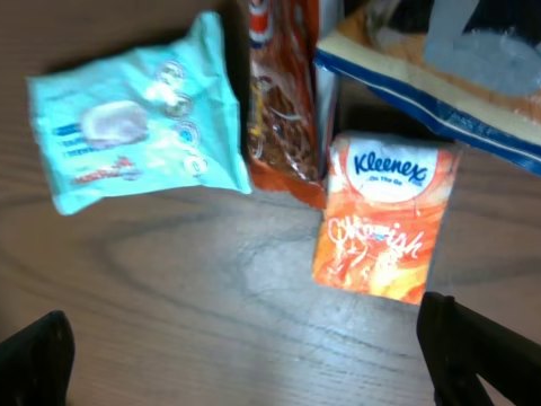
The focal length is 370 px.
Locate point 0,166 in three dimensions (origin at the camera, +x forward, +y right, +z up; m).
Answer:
(0.237, -0.189, 0.026)

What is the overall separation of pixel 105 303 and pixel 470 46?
0.833ft

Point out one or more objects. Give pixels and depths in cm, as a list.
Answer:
- brown chocolate bar wrapper [283,124]: 15.7 cm

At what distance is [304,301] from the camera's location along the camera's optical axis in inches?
8.53

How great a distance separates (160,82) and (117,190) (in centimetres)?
6.5

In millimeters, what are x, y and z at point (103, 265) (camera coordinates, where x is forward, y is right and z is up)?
(242, -115, -43)

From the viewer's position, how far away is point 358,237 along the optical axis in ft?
0.552

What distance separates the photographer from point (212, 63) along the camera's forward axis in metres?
0.167

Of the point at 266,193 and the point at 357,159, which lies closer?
the point at 357,159

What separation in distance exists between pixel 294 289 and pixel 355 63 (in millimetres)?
127

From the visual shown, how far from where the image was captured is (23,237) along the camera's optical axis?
0.822 feet

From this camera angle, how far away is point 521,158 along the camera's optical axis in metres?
0.149

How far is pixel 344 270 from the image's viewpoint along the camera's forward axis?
17.6 cm

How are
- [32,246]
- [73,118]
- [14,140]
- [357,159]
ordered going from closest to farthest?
[357,159] < [73,118] < [14,140] < [32,246]

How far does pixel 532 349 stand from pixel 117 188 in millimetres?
185

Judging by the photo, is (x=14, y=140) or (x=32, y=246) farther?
(x=32, y=246)

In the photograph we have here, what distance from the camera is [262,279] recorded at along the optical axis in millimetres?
219

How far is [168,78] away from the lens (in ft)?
0.551
